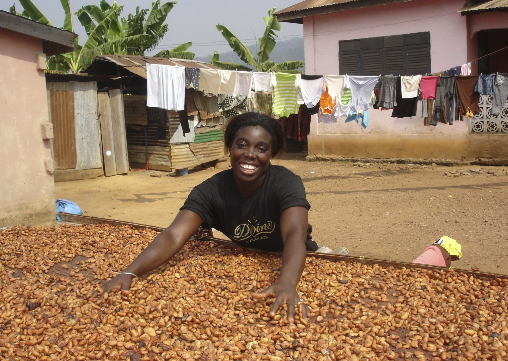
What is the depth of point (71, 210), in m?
6.293
